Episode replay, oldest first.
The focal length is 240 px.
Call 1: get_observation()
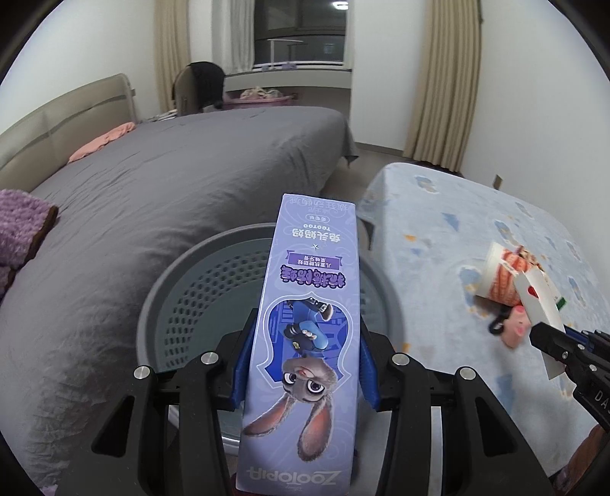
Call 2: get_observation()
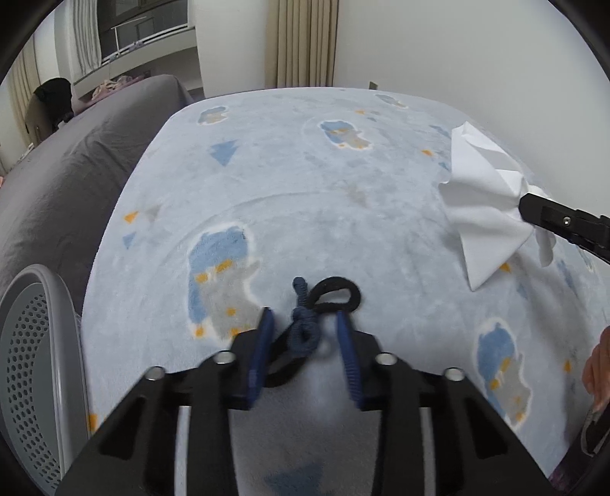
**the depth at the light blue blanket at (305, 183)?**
Depth: 0.20 m.

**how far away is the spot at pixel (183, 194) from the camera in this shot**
I'd estimate 0.19 m.

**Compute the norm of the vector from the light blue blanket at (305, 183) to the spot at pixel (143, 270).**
About 0.15 m apart.

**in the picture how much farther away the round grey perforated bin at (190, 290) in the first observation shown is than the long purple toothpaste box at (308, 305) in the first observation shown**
Just about 0.18 m.

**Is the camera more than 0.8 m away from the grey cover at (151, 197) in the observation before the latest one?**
no

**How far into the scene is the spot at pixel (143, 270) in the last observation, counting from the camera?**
0.14 m from the camera.

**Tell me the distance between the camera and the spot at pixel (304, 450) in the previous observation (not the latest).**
About 0.06 m from the camera.

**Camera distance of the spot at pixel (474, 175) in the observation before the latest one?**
Somewhere near 1.39 m.

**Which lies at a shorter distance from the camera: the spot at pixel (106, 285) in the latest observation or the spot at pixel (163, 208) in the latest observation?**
The spot at pixel (106, 285) in the latest observation is closest.

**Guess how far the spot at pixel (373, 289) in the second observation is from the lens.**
0.14 m.

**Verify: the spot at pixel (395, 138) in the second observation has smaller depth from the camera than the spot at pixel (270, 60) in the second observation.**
yes

